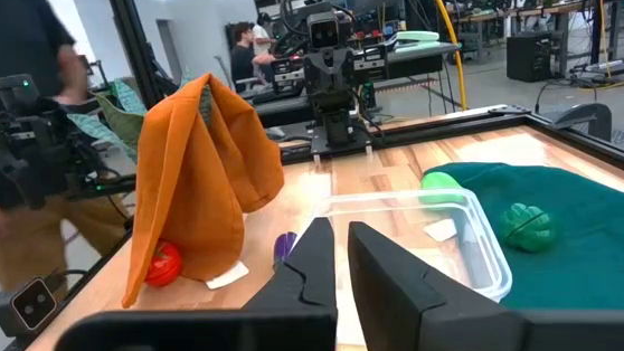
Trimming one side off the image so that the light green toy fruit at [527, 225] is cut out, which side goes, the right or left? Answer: right
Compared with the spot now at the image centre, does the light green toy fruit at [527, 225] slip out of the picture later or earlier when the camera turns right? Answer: later
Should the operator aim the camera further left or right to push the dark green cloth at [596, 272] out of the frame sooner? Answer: left
